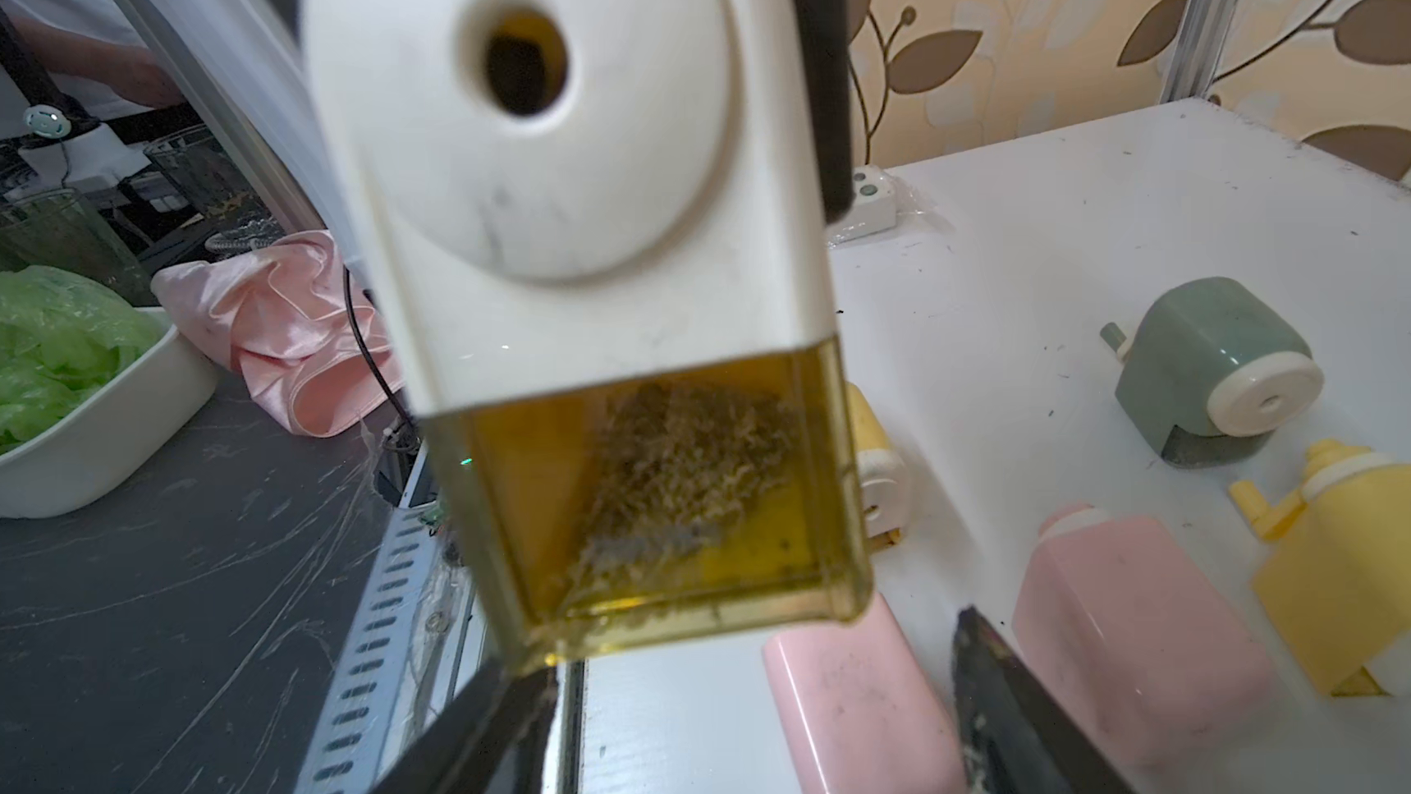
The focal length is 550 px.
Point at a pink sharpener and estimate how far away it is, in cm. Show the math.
Pixel: (868, 725)
Endpoints: (789, 748), (938, 700)
Apparent size = sqrt((938 - 789)^2 + (748 - 700)^2) = 157 px
Actual size ≈ 5.1 cm
Depth = focal length * actual size / apparent size = 550 * 5.1 / 157 = 17.9 cm
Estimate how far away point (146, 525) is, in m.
0.393
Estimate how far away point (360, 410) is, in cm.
44.1
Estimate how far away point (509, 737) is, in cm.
7.7
